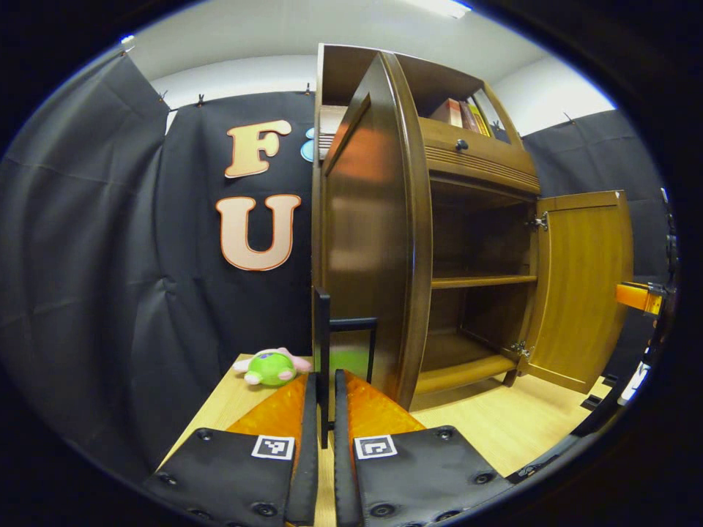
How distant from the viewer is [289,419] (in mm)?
78

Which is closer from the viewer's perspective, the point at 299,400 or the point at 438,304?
the point at 299,400

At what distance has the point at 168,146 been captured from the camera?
0.64 meters

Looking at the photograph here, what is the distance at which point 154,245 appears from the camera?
2.015 feet

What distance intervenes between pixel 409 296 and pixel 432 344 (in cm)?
67.8

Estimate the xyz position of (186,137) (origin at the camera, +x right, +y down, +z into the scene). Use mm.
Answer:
(-694, -637, 689)

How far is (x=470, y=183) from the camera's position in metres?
0.40

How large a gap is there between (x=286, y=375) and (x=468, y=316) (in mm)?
659

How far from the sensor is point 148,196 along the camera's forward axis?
578mm

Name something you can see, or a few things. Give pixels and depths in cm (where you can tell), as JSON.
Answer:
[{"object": "shoe cabinet", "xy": [478, 219], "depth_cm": 69.8}, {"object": "green plush toy", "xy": [270, 366], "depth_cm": 54.6}, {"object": "wooden tabletop", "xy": [499, 431]}]

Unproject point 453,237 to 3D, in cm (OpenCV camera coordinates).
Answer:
(35.2, -10.0, 74.6)

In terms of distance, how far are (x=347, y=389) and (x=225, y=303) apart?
2.740 ft

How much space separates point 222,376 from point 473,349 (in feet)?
3.27

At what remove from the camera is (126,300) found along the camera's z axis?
470 mm

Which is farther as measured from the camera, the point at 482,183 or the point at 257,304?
the point at 257,304

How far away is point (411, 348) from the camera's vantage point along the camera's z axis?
5.10 inches

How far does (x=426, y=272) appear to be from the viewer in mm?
130

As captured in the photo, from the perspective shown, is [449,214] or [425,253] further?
[449,214]
